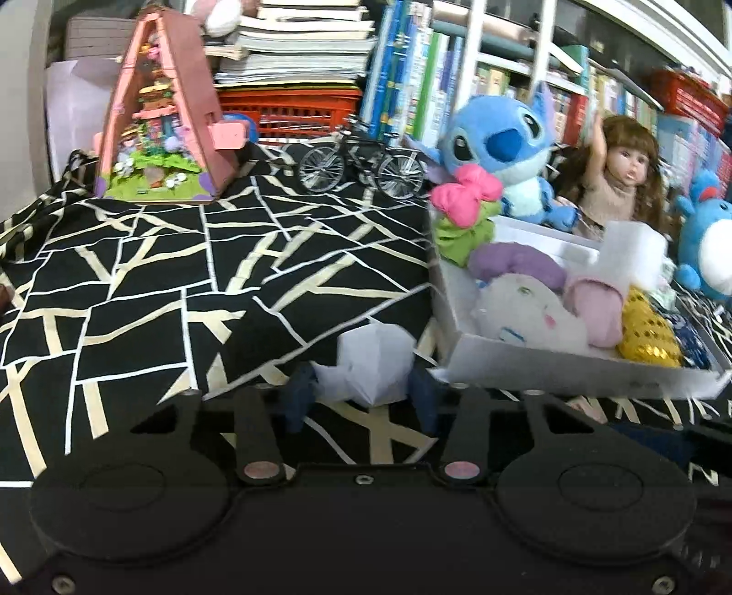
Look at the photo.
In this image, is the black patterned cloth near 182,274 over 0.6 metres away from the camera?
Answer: Nope
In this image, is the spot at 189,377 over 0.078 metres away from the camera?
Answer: Yep
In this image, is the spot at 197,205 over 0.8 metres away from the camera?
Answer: Nope
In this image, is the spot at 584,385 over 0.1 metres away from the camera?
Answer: Yep
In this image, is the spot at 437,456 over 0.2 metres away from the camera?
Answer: Nope
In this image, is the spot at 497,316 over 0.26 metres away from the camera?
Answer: Nope
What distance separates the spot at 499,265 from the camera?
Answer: ~0.248 metres
